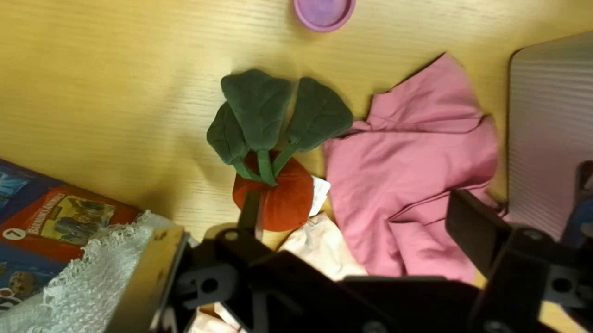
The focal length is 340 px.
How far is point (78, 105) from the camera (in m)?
0.341
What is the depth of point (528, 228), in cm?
11.5
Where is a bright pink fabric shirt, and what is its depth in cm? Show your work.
Pixel: (410, 154)
Edge pixels: (326, 163), (495, 169)
Span in the image = sqrt((495 - 326)^2 + (169 - 163)^2) = 169 px
Physical span ≈ 18.4 cm
Distance = focal length * physical span / span in the image = 340 * 18.4 / 169 = 37.0 cm
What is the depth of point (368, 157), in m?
0.377
